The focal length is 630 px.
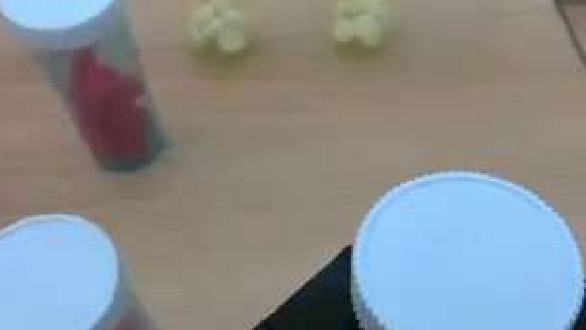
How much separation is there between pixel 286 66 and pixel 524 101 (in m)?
0.082

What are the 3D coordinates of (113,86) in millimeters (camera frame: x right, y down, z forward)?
(-45, -20, 167)

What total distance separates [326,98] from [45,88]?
3.60 inches

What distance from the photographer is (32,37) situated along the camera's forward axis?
0.479ft

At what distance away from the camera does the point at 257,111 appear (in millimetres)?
207

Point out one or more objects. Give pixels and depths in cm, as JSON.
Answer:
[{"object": "shelf board", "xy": [328, 140], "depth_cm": 20.0}, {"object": "white cap", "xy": [466, 274], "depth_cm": 7.3}]

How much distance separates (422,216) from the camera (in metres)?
0.078

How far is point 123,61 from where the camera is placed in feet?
0.537

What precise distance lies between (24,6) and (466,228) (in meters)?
0.115

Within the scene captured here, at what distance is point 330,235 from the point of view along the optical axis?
18.2 cm

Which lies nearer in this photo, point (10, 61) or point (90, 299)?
point (90, 299)

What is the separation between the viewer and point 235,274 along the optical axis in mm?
177

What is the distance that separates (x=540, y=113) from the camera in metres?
0.203

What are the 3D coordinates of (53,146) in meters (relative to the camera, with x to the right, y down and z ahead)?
(-0.072, -0.006, 0.203)

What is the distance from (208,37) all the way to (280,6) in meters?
0.033

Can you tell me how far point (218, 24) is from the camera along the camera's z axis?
21.0 centimetres

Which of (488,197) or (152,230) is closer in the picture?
(488,197)

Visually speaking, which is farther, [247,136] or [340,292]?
[247,136]
